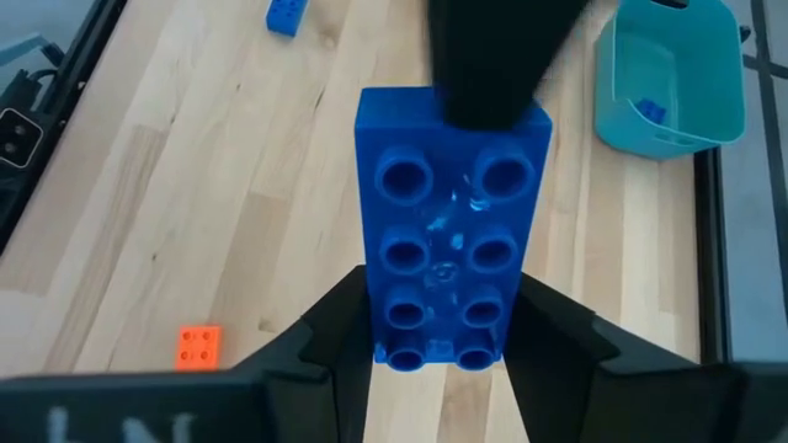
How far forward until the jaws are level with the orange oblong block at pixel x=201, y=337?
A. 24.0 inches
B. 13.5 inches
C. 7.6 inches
C. 7.6 inches
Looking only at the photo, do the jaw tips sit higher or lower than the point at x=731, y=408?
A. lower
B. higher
B. higher
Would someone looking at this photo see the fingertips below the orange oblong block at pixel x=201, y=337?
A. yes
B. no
B. no
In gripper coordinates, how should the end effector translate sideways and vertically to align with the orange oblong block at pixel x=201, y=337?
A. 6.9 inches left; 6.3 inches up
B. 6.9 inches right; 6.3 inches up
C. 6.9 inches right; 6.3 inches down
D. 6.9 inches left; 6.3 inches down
D. 6.9 inches left; 6.3 inches down
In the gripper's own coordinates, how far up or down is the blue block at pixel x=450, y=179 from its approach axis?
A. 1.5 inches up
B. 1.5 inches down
A. 1.5 inches up
